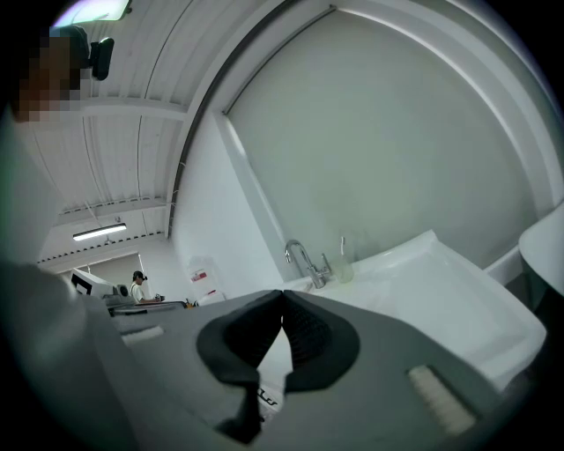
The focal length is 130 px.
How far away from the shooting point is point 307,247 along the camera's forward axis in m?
0.819

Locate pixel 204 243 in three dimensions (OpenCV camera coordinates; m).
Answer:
(-0.958, 0.229, 1.460)

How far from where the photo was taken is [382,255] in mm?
467

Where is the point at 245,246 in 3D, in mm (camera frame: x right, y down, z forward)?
(-276, 157, 937)

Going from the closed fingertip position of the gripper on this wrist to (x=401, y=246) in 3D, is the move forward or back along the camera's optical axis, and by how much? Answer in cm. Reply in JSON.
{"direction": "forward", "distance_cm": 31.9}

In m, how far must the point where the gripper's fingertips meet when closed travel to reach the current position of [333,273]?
0.520

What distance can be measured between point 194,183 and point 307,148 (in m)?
1.384

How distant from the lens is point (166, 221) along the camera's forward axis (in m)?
2.543

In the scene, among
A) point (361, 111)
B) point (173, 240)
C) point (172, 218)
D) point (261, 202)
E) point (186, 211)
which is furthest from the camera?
point (173, 240)

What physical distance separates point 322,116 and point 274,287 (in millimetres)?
1077

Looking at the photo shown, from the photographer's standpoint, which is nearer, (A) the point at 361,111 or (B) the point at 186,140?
(A) the point at 361,111

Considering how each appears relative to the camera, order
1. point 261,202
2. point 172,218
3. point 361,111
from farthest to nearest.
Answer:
point 172,218 > point 261,202 > point 361,111

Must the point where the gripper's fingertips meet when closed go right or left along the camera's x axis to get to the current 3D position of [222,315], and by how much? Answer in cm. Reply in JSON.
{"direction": "left", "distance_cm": 2.8}

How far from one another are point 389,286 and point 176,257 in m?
4.552

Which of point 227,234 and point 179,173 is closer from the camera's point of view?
point 227,234

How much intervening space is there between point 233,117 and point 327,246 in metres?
1.433

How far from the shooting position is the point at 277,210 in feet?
3.010

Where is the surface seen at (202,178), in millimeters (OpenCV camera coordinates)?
(-848, -484, 1226)

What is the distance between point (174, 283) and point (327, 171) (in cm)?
442.4

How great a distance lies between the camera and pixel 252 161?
0.987m

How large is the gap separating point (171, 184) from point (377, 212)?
8.650 feet

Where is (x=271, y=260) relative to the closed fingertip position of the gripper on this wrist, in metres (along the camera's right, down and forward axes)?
(-0.064, 0.166, 0.690)

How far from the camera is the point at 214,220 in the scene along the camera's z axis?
117.0 centimetres

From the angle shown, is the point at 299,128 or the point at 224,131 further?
the point at 224,131

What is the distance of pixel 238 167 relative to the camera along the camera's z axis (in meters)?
0.923

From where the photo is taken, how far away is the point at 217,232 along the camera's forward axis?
1.178 m

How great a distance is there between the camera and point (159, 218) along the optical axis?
2556 mm
